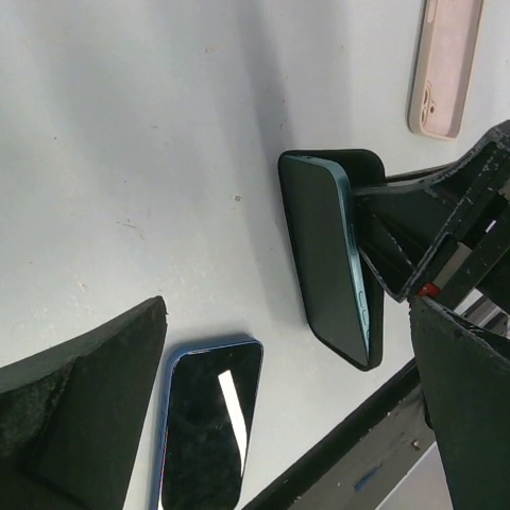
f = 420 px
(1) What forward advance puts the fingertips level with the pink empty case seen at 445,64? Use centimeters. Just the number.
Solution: 29.2
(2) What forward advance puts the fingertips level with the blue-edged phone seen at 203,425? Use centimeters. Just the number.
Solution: 1.0
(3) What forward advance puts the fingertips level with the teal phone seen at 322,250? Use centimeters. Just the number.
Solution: 9.7
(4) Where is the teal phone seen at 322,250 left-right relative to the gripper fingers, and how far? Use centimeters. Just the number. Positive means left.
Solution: -2.2
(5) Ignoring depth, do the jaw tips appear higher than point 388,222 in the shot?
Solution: no
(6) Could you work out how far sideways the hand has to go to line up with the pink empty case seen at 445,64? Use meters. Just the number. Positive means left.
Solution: -0.143
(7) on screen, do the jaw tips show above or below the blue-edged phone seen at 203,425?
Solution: above
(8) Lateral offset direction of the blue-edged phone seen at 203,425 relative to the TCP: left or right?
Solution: left
